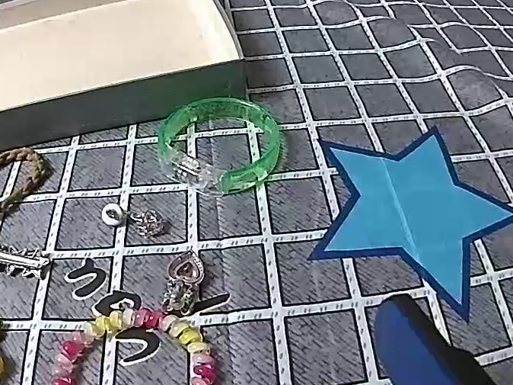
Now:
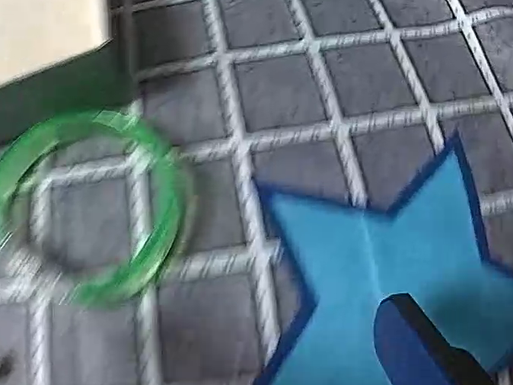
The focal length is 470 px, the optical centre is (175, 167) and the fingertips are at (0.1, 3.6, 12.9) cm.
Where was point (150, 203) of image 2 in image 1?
[261, 146]
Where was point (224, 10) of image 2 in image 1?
[297, 64]
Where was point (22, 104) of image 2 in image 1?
[175, 94]
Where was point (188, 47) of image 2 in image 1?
[277, 80]
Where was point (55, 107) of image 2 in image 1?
[200, 97]
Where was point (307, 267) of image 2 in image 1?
[351, 179]
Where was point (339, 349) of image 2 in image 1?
[374, 218]
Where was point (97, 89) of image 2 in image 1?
[227, 90]
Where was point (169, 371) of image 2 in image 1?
[275, 226]
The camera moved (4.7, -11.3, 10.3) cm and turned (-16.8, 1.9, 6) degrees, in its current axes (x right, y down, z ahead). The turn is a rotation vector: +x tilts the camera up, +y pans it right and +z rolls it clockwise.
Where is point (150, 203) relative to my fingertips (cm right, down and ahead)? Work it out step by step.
Match in image 1: (261, 146)
Lens distortion: small
With the camera's turn undone = (261, 146) rotated by (16.8, -1.9, -6) degrees = (239, -6)
Parallax in y = -6 - 203 = -209 px
Pixels from centre = -6 - 167 = -173 px
Depth = (focal length * move down - pixels from centre * move ahead) / parallax = (470 * (-11.3) - (-173) * 10.3) / (-209) = (-5311 - (-1781.9)) / (-209) = -3529.1 / (-209) = 16.9 cm
Right of the camera = (x - centre x) * depth / focal length = (150 - 175) * 16.9 / 470 = -0.9 cm
Down from the camera = (y - centre y) * depth / focal length = (203 - 167) * 16.9 / 470 = 1.3 cm
Offset = (right, down, depth) - fingertips = (-0.9, 1.3, 16.9) - (0.1, 3.6, 12.9) = (-1.0, -2.3, 4.0) cm
Would closing now pinch that exact spot? no
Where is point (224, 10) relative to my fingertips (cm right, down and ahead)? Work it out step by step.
Match in image 1: (297, 64)
Lens distortion: small
With the camera's turn undone = (297, 64) rotated by (16.8, -1.9, -6) degrees = (274, -107)
Parallax in y = -107 - 10 = -117 px
Pixels from centre = -107 - 167 = -274 px
Depth = (focal length * move down - pixels from centre * move ahead) / parallax = (470 * (-11.3) - (-274) * 10.3) / (-117) = (-5311 - (-2822.2)) / (-117) = -2488.8 / (-117) = 21.3 cm
Right of the camera ≈ 2.3 cm
Down from the camera ≈ -7.4 cm
Offset = (right, down, depth) - fingertips = (2.3, -7.4, 21.3) - (0.1, 3.6, 12.9) = (2.2, -11.0, 8.4) cm
Would closing now pinch that exact spot? no
